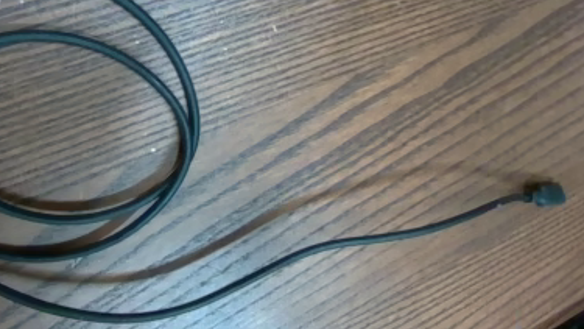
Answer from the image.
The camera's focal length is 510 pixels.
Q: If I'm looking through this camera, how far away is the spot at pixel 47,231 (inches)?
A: 7.6 inches
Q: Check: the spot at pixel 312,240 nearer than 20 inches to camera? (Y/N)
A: Y
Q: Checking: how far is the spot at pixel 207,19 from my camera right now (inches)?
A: 7.8 inches
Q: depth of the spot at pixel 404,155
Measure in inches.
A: 9.7 inches
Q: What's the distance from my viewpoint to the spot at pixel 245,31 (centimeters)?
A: 20.4 centimeters
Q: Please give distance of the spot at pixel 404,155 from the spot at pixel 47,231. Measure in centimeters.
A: 16.1 centimeters
